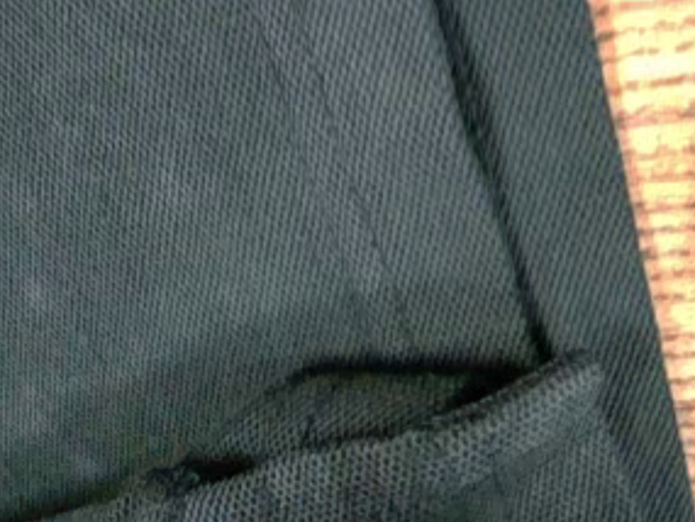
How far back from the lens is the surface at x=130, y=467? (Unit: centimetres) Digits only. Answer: 11.5
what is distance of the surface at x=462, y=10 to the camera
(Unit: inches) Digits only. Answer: 3.3
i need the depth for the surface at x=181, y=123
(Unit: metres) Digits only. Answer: 0.096
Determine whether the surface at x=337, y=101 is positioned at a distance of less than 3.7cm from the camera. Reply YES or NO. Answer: NO
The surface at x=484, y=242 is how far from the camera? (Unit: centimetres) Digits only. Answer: 9.1
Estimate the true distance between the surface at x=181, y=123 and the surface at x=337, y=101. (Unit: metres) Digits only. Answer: 0.020
